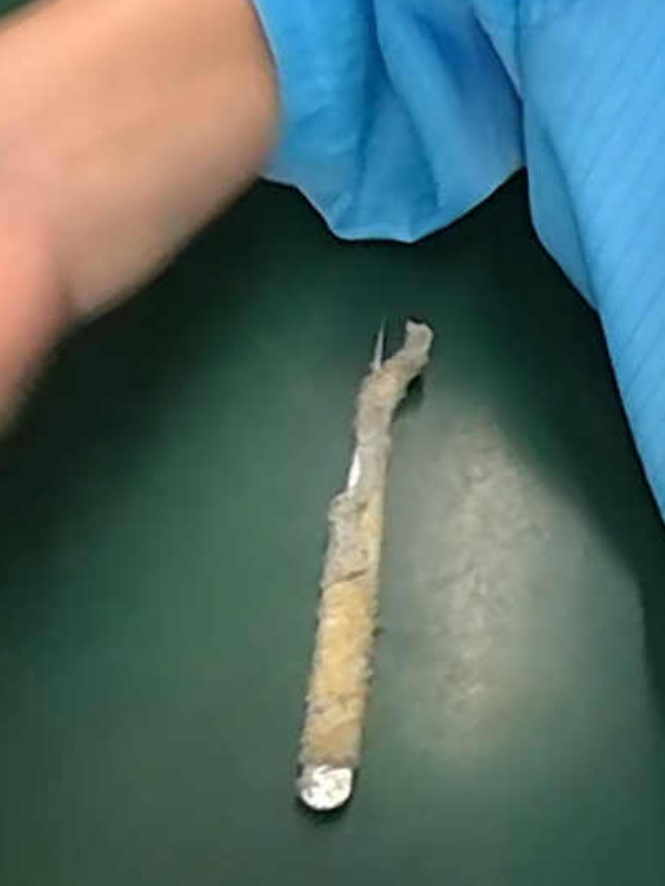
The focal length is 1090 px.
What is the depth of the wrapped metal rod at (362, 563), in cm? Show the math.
Endpoints: (405, 325), (319, 813)
True span ≈ 12.3 cm
Span in pixels = √((405 - 319)² + (813 - 325)²) = 496 px
Distance = focal length × true span / span in pixels = 1090 × 12.3 / 496 = 27.0 cm
